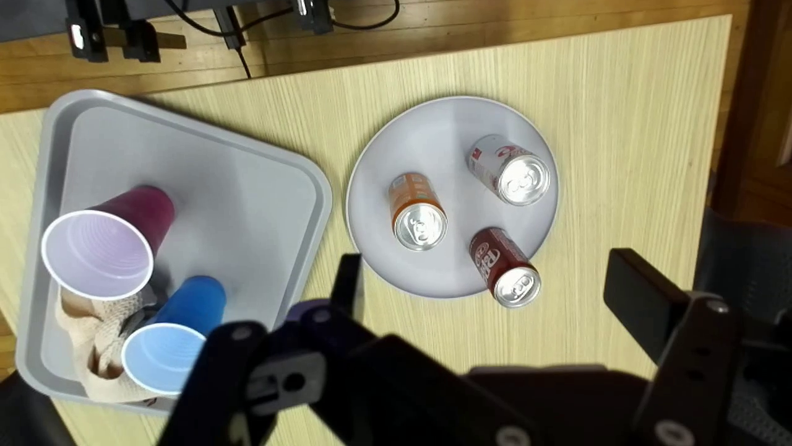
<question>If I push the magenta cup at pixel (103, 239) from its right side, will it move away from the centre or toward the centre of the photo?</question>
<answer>away from the centre</answer>
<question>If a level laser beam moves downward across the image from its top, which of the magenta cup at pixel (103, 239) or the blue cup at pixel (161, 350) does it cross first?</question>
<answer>the magenta cup</answer>
